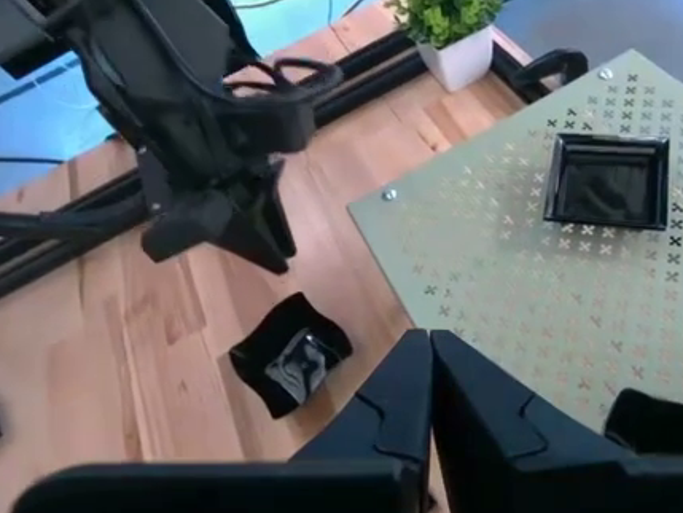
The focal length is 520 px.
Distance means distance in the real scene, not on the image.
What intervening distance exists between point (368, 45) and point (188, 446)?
502mm

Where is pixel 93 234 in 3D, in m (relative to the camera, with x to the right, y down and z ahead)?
(-0.285, -0.025, 0.622)

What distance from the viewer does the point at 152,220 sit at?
634 millimetres

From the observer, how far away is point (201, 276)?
0.564 m

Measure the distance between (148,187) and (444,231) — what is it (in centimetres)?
42.2

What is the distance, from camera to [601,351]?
9.93 inches

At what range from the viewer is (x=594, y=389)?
0.244 metres

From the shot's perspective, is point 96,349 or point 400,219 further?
point 96,349

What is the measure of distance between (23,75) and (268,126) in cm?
78.2

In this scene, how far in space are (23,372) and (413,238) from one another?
473 mm

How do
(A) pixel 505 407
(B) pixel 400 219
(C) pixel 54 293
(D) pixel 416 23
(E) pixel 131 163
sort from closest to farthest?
1. (A) pixel 505 407
2. (B) pixel 400 219
3. (D) pixel 416 23
4. (C) pixel 54 293
5. (E) pixel 131 163

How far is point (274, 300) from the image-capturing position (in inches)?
20.38

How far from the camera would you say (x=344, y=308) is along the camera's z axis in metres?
0.487

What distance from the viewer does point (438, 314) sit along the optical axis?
0.957 feet

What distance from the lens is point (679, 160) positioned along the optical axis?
0.954 feet

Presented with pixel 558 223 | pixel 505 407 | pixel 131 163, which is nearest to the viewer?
pixel 505 407

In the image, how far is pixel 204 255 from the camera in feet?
1.897

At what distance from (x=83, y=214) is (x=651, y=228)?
1.918 ft

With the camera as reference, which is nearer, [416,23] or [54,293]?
[416,23]

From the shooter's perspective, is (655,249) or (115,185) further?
(115,185)

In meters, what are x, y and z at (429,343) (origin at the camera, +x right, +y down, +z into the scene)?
(0.016, 0.016, 0.095)

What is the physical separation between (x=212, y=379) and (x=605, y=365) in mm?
356

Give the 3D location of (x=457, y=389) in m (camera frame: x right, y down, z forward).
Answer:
(0.018, 0.020, 0.076)
